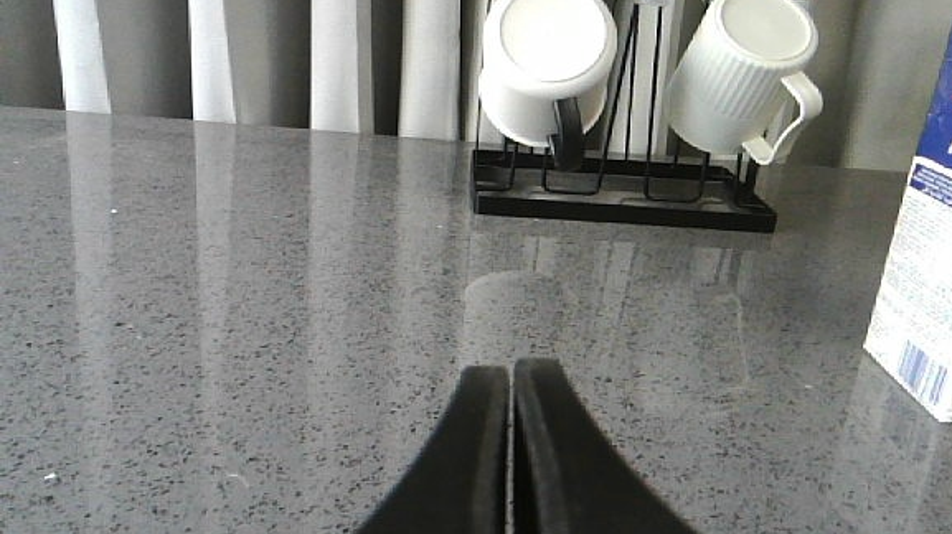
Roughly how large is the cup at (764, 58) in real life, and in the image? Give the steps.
Physical size ≈ 11.6 cm
Edges: (714, 153), (795, 1)
Size in pixels = √((795 - 714)² + (153 - 1)²) = 172 px
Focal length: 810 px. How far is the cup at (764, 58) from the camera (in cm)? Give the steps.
Depth = focal length · physical size / size in pixels = 810 · 11.6 / 172 = 54.6 cm
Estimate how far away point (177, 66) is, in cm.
77.8
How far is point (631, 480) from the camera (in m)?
0.081
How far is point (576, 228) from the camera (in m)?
0.573
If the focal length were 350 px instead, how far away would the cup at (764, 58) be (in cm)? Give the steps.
Depth = focal length · physical size / size in pixels = 350 · 11.6 / 172 = 23.6 cm
